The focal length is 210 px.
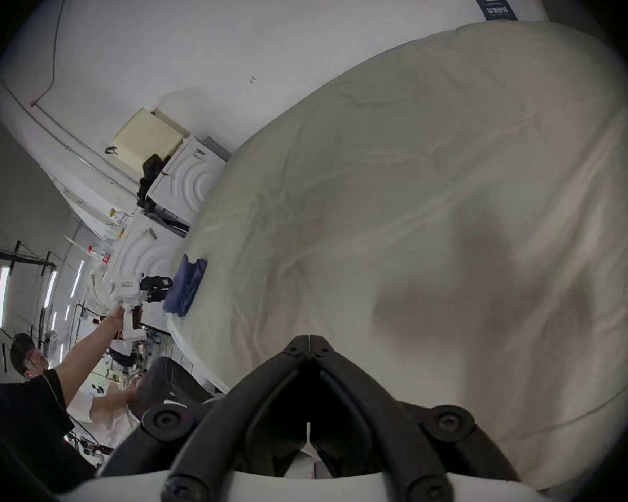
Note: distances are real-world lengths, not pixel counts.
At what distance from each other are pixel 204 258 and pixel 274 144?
0.428m

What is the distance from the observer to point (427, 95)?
0.240 metres

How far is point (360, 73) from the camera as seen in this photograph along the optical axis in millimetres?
514

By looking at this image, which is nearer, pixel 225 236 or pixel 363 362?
pixel 363 362

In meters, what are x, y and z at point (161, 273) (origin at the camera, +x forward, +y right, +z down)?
(0.931, -0.844, 0.129)

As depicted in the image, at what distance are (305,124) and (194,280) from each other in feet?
1.753

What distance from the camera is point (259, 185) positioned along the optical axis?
0.493 metres

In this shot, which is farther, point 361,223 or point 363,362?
point 361,223

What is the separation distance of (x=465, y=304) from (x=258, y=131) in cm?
134.1

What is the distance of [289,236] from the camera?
0.995 feet

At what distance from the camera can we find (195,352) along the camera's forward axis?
0.350 m

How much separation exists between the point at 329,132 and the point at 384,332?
1.282 feet

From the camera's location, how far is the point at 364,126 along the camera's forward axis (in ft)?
1.025

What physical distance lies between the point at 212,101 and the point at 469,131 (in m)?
1.430

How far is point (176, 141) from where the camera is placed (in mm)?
1134

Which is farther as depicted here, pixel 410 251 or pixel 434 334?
pixel 410 251

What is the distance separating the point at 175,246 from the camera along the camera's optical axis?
1009 millimetres

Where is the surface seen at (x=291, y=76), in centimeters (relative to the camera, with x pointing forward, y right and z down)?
(80.4, -11.4, -89.9)

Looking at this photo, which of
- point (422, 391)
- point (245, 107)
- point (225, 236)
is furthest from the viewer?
point (245, 107)

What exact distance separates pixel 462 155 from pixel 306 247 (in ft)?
0.721

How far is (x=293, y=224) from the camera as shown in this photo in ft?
1.014

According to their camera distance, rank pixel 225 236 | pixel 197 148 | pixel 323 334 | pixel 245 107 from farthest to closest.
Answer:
pixel 197 148 > pixel 245 107 > pixel 225 236 > pixel 323 334

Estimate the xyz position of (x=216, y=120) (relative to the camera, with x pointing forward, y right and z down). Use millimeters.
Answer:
(1125, -672, -903)
